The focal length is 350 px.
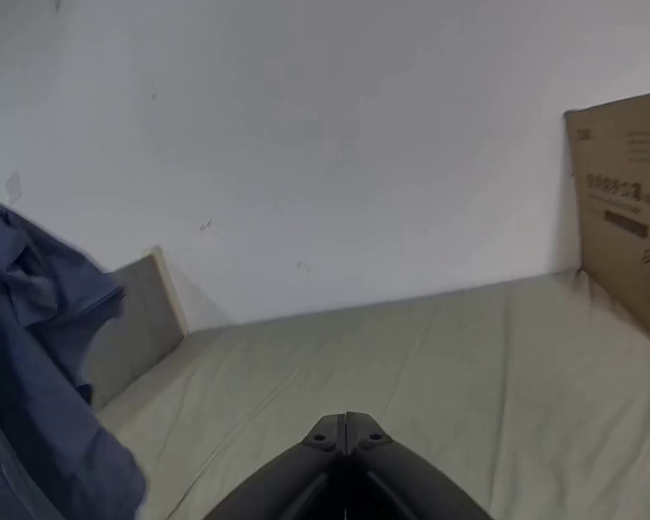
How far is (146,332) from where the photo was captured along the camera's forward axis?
3.807 feet

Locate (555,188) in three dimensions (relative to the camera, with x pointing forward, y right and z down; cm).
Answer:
(89.9, 70.6, -22.9)

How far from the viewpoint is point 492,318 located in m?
0.828

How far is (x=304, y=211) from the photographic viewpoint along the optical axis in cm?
113.2

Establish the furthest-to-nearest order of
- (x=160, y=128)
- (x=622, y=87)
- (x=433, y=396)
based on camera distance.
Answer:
(x=160, y=128) > (x=622, y=87) > (x=433, y=396)

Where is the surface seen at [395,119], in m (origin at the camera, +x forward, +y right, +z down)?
(0.976, 0.208, -0.427)

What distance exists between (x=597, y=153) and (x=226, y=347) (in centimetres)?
128.0

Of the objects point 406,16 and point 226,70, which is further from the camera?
point 226,70

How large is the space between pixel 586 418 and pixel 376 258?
0.793 m

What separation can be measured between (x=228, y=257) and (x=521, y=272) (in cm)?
102.9

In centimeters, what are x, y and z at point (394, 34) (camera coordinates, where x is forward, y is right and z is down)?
(89.9, 20.1, -68.9)

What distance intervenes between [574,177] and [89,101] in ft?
6.350

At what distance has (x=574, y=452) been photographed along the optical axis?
35.9 centimetres

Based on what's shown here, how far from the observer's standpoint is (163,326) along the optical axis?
4.101 ft

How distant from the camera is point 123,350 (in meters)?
1.029

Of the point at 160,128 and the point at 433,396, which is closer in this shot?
the point at 433,396

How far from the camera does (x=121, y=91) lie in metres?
1.186

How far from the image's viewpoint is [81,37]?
116.3 centimetres

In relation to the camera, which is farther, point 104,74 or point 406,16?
point 104,74

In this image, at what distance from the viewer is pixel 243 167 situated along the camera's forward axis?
114.3 centimetres

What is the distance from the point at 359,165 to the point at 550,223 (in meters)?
0.633

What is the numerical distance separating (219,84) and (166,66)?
27.1 cm

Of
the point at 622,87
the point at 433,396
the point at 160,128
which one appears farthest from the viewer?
the point at 160,128
